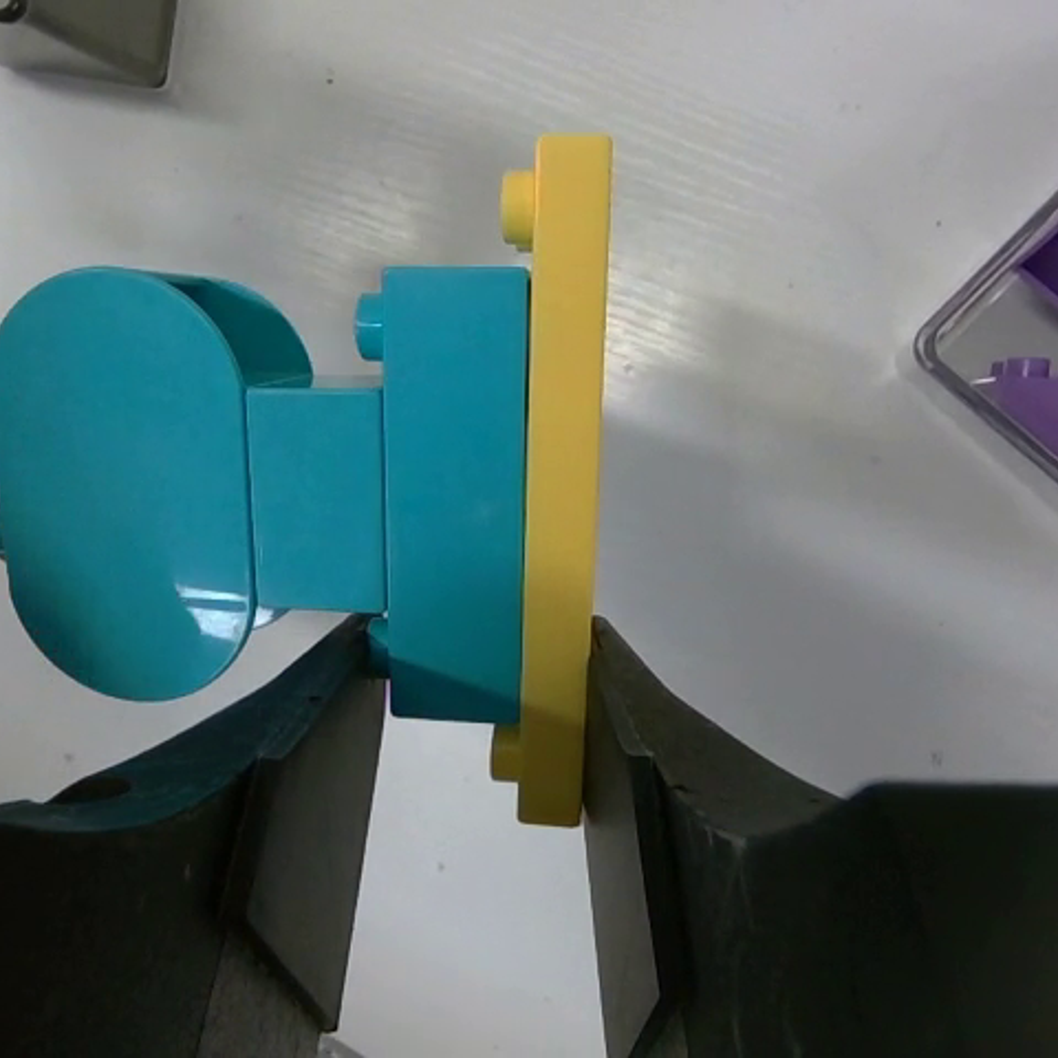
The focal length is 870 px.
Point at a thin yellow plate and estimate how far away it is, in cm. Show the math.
Location: (560, 441)
Opposite edges: (543, 823), (559, 135)
Span in pixels = sqrt((559 - 543)^2 + (823 - 135)^2) = 688 px
Actual span ≈ 9.4 cm
Distance = focal length * actual span / span in pixels = 870 * 9.4 / 688 = 11.9 cm
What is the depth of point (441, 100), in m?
0.26
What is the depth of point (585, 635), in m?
0.12
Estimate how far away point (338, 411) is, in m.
0.12
